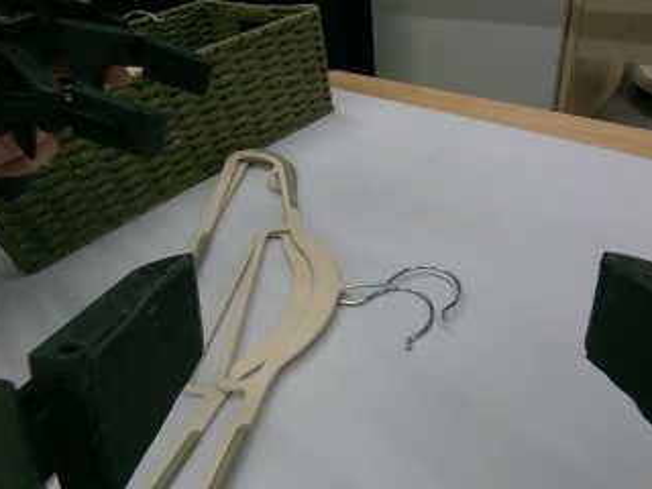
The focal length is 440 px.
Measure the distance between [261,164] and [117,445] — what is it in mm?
436

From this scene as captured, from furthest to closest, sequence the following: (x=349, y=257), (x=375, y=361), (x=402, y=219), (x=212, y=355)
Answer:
(x=402, y=219) > (x=349, y=257) > (x=212, y=355) > (x=375, y=361)

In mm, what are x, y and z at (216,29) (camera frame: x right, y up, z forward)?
(-158, 314, 653)

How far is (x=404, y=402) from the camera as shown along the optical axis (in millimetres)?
241

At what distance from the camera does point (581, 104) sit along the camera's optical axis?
1514mm

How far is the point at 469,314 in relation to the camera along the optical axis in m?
0.279

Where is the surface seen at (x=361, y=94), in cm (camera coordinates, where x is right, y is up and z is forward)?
(4.8, 20.1, 59.0)

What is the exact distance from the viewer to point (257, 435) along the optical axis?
0.798 ft

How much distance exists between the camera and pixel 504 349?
0.832 feet

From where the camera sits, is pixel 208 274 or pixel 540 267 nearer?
pixel 540 267

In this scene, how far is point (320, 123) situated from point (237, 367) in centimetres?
35.1

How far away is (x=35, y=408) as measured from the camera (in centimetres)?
6.2

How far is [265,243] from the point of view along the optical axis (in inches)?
14.80

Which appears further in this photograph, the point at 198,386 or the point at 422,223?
the point at 422,223

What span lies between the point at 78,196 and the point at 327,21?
1284mm

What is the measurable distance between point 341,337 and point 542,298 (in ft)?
0.434

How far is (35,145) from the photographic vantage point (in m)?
0.251

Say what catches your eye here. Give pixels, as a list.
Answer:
- hangers [302,280]
